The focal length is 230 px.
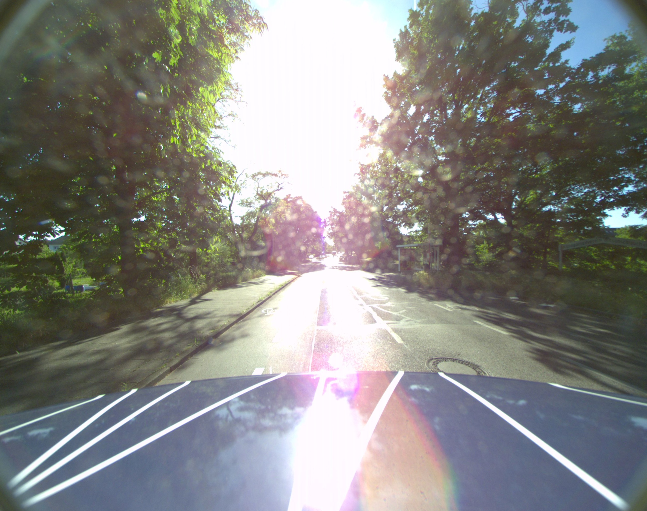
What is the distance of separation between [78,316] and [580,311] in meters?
12.6

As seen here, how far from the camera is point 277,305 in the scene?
26.9 feet

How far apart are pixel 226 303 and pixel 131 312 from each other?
258 centimetres

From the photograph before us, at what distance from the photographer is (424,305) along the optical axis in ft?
26.2

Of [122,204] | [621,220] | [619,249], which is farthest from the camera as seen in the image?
[619,249]

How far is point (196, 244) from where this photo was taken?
10.4 m

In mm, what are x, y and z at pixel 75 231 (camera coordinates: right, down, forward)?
(-9941, -1058, 9047)

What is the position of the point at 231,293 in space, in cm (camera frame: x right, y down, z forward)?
(-427, 159, 1034)

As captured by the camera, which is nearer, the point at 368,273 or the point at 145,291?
the point at 145,291

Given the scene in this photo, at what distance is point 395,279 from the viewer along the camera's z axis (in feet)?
52.2

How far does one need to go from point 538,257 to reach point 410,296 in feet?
51.7

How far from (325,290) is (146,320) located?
742 cm

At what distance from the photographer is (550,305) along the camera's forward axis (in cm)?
708

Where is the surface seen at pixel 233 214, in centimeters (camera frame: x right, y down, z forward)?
(-762, -364, 1884)

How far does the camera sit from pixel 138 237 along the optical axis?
9620 millimetres

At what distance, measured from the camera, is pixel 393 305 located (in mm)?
7975

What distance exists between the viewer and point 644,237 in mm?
14414

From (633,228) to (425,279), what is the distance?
1423 cm

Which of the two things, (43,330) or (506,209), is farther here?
(506,209)

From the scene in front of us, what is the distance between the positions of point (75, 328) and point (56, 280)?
2962mm

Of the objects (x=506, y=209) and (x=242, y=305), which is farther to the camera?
(x=506, y=209)

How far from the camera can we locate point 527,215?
18.9 meters

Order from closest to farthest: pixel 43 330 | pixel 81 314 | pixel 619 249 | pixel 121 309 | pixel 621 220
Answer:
1. pixel 43 330
2. pixel 81 314
3. pixel 121 309
4. pixel 621 220
5. pixel 619 249
